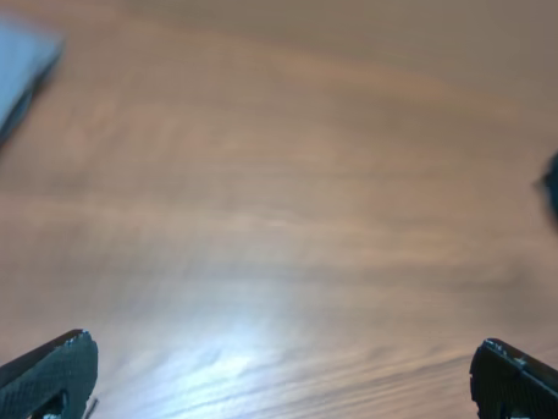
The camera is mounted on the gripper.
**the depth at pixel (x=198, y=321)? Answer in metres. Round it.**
Maybe 0.38 m.

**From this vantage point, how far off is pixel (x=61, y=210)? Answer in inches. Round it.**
That's 16 in.

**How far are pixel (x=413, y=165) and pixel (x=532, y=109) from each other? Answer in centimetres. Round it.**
roughly 48 cm

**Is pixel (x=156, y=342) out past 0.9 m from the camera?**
No.

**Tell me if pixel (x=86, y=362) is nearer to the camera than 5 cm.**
No.

